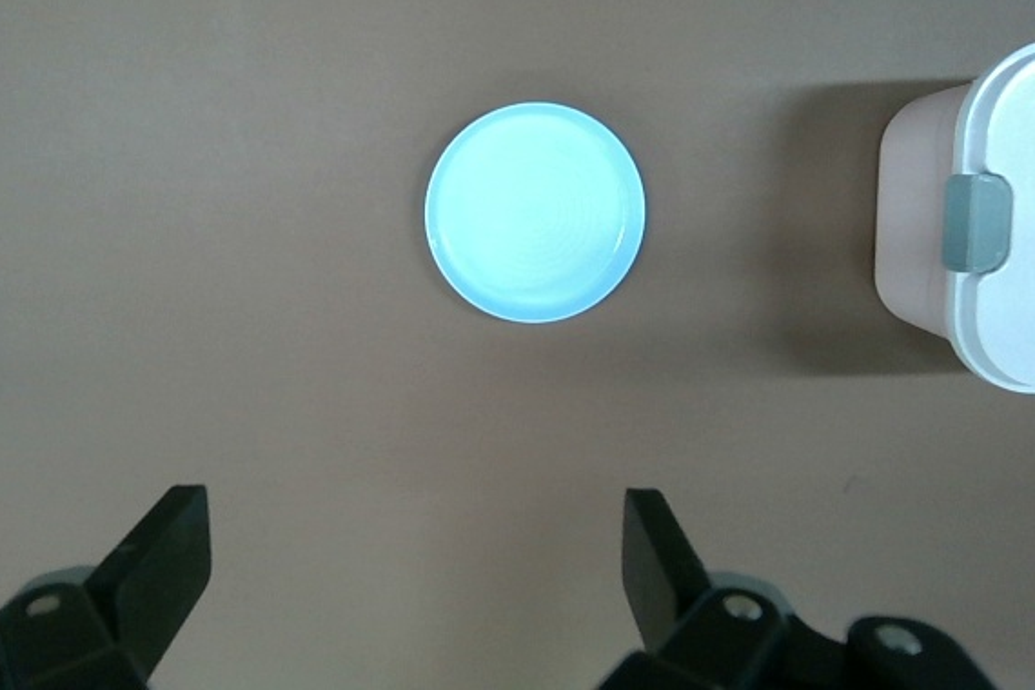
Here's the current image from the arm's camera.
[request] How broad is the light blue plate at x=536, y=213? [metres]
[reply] About 0.186 metres across.
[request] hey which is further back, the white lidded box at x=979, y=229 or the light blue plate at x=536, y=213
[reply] The light blue plate, it's more distant.
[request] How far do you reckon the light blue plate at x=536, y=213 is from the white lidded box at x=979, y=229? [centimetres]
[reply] approx 31.4 centimetres
